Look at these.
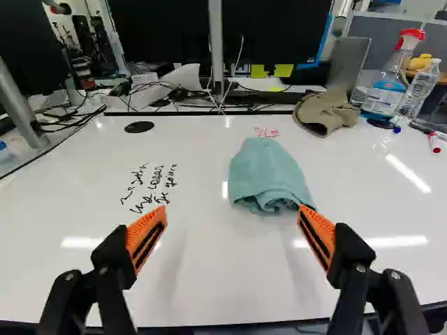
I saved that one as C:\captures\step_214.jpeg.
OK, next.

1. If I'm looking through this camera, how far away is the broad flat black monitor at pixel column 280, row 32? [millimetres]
601 mm
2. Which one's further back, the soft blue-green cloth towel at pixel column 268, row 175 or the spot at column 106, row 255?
The soft blue-green cloth towel at pixel column 268, row 175
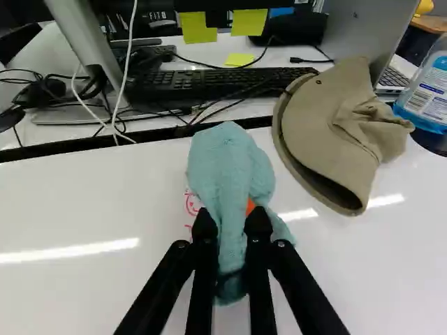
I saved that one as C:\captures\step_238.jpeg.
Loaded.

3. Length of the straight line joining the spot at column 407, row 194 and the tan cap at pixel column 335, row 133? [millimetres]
126 mm
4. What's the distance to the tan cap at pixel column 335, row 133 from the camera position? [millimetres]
261 mm
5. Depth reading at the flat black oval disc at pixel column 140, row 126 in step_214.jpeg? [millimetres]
533 mm
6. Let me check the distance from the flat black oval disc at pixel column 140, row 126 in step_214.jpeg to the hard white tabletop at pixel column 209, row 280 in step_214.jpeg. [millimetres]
506 mm
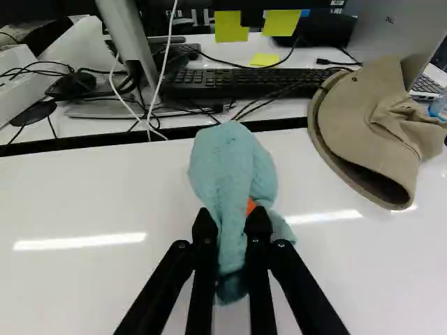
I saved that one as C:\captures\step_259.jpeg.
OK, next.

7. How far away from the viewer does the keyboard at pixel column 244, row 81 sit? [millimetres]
343 mm
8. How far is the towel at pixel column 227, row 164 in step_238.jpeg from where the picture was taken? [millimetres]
137 mm
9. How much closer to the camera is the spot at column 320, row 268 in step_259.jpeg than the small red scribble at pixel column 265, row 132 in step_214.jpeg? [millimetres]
355 mm
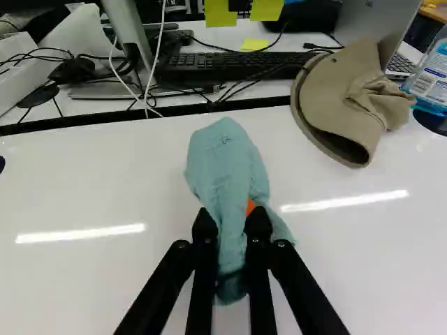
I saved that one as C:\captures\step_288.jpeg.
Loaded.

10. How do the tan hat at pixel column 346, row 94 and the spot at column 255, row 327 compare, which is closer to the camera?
The spot at column 255, row 327
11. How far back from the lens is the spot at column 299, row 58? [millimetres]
398 mm
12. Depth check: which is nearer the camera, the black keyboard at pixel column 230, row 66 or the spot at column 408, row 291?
The spot at column 408, row 291
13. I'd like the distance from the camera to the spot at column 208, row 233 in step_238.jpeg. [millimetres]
122 mm
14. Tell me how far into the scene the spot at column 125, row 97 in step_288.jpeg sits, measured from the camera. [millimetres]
340 mm
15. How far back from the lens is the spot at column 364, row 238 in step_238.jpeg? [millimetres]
189 mm
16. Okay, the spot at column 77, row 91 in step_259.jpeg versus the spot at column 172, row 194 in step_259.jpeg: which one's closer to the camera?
The spot at column 172, row 194 in step_259.jpeg
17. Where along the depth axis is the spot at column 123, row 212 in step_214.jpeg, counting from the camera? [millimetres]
281 mm
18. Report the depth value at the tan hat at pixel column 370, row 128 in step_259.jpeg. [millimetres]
269 mm
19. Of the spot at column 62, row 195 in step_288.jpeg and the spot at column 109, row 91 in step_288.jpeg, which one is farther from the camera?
The spot at column 109, row 91 in step_288.jpeg
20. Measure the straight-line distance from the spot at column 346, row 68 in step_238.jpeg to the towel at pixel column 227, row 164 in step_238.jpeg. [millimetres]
380 mm
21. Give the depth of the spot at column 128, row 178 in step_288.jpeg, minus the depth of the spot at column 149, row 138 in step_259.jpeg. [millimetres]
-64 mm
